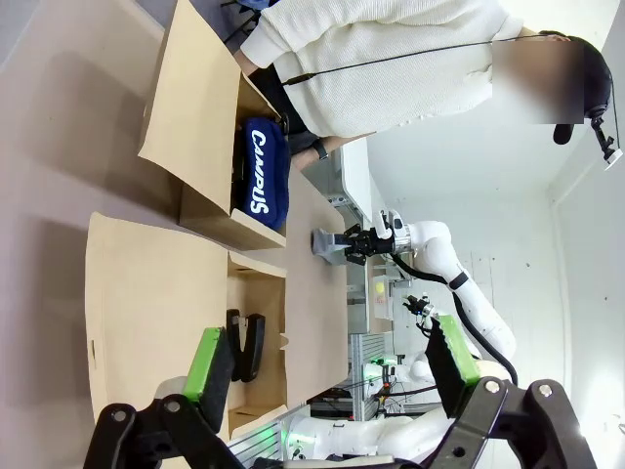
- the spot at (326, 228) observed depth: 111.1 cm
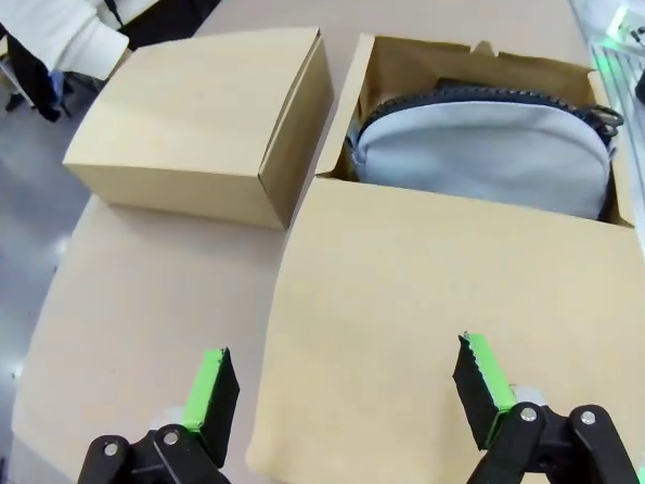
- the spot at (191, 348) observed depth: 32.9 cm
